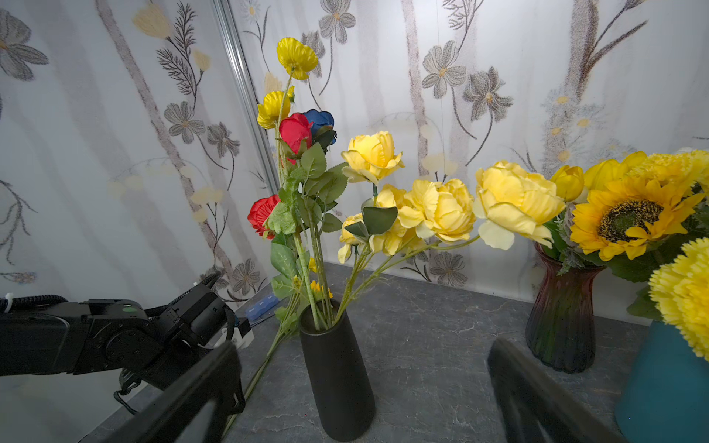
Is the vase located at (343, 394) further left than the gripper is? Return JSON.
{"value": true}
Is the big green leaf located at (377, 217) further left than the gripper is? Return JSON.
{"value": false}
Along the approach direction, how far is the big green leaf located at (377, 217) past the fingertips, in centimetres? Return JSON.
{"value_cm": 13.8}
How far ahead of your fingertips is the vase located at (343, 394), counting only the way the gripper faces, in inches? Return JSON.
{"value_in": 6.3}
